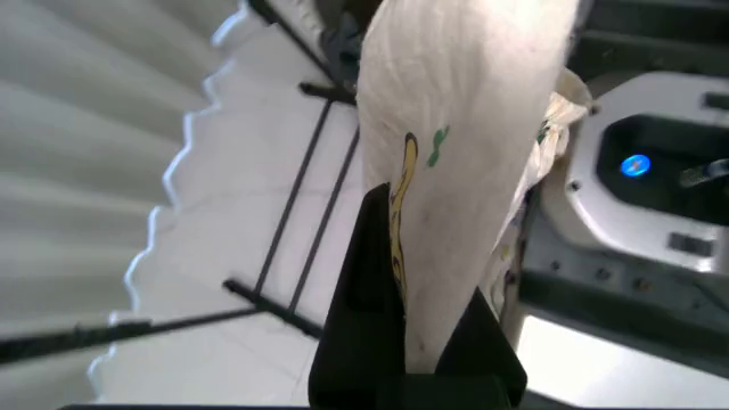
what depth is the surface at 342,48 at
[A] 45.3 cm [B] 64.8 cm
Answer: B
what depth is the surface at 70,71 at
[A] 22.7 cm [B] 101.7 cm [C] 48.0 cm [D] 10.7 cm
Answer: B
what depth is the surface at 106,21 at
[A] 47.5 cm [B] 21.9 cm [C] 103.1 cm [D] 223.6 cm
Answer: C
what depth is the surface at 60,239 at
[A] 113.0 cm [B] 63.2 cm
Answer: A
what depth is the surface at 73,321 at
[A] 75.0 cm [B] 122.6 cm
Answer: B
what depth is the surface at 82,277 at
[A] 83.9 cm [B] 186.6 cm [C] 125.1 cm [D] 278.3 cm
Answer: C
